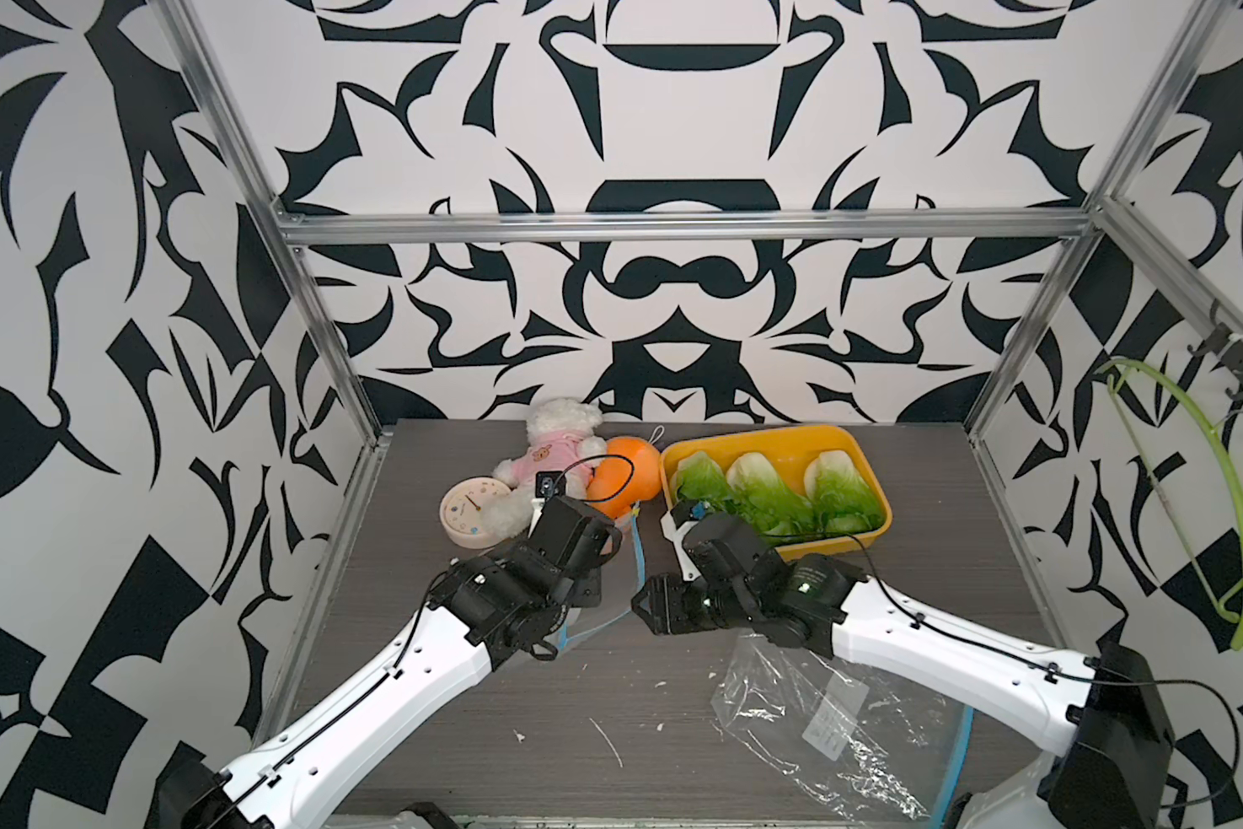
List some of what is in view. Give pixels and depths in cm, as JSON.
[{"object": "yellow plastic tray", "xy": [807, 484], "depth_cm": 108.2}, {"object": "small pink alarm clock", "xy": [462, 521], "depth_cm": 105.1}]
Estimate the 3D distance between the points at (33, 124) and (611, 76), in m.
0.591
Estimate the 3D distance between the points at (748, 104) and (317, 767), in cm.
87.9
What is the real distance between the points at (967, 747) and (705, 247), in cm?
80.0
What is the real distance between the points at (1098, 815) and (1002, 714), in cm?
8.4
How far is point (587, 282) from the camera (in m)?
1.043
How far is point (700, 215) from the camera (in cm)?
95.3
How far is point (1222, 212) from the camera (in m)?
0.754
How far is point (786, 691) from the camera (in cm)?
87.9
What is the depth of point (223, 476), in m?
0.856
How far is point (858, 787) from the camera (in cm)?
82.1
